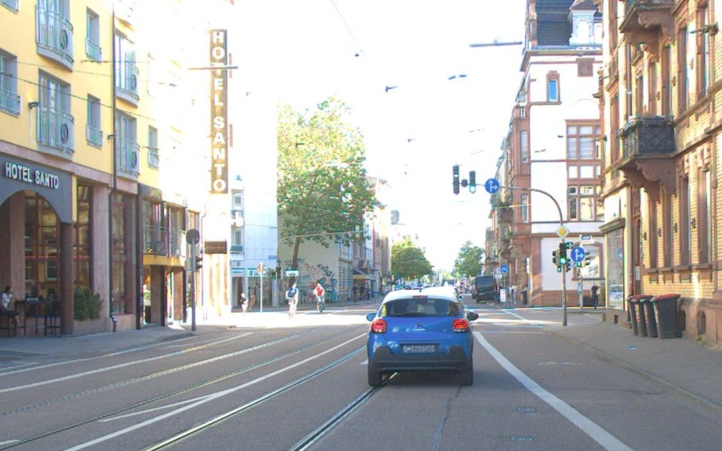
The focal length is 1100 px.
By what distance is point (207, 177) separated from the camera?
53.5m

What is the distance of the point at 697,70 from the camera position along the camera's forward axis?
26164mm

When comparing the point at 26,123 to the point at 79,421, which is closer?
the point at 79,421

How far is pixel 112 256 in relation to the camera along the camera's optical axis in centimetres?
3945

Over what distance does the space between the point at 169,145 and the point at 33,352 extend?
60.1ft

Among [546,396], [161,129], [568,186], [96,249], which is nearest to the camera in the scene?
[546,396]

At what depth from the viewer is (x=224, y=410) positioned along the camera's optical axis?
14.5 meters

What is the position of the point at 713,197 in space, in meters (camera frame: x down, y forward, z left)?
(-0.63, 24.57, -8.05)

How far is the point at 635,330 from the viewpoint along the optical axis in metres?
30.5

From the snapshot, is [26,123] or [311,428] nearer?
[311,428]

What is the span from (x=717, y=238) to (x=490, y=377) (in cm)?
759

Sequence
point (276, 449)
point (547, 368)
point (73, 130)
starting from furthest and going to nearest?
point (73, 130) → point (547, 368) → point (276, 449)

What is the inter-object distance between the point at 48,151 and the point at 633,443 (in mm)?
25674

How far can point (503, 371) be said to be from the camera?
20.2m

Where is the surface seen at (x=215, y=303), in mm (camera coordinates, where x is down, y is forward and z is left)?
(3751, 56005, 7295)

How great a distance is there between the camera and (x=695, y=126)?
1039 inches

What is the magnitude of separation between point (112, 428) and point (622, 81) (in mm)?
27636

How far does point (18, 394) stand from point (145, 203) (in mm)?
27302

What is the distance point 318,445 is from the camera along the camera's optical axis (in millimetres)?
11028

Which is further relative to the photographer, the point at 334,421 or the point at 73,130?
the point at 73,130

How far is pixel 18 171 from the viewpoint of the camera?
103 feet

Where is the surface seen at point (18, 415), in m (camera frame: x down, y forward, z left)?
(2.38, 14.78, 4.48)

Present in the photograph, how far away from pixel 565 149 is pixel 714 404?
62.9 meters
